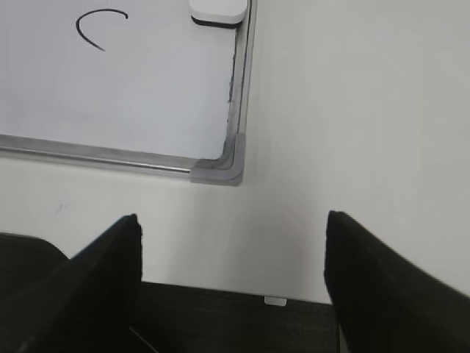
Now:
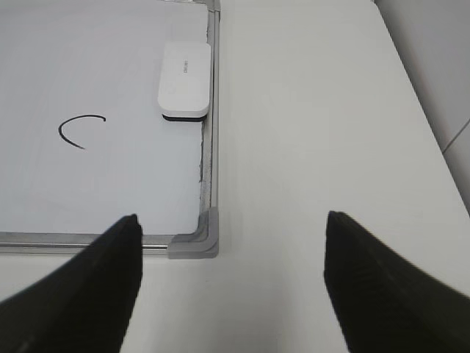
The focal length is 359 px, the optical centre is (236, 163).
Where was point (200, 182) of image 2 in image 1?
[229, 102]
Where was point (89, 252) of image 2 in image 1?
on the gripper
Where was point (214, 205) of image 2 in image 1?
[242, 131]
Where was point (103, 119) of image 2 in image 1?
[125, 16]
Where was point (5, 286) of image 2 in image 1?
[24, 192]
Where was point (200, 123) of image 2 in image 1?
[234, 31]
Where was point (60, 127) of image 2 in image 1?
[78, 21]
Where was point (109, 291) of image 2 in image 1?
on the gripper
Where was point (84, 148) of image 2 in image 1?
[102, 49]
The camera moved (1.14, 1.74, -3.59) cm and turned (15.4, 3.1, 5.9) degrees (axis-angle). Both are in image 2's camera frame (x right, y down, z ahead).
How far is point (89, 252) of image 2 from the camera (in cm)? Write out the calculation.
Same point in image 1: it moves with the camera, so can't triangulate
Estimated depth ≈ 9.1 cm
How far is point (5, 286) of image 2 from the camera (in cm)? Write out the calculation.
Same point in image 1: (24, 192)
Lens distortion: small
Without the rotation = (24, 192) rotated by (-15.4, -3.1, -5.9) degrees = (-10, 323)
Parallax in y = 323 - 286 = 37 px
Pixels from centre = 323 - 163 = 160 px
Depth = (focal length · move down - pixels from centre · move ahead) / parallax = (359 · 1.74 - 160 · (-3.59)) / 37 = (624.66 - (-574.4)) / 37 = 1199.06 / 37 = 32.4 cm
